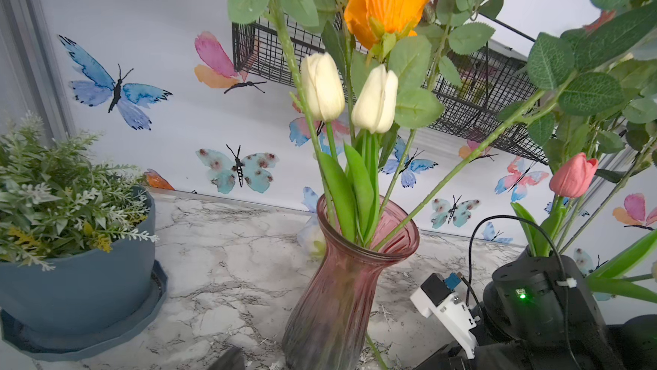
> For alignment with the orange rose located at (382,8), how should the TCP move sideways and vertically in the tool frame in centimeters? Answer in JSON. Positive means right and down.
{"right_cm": 2.1, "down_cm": -13.8}
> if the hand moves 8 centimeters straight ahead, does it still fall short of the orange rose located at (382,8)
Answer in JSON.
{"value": true}
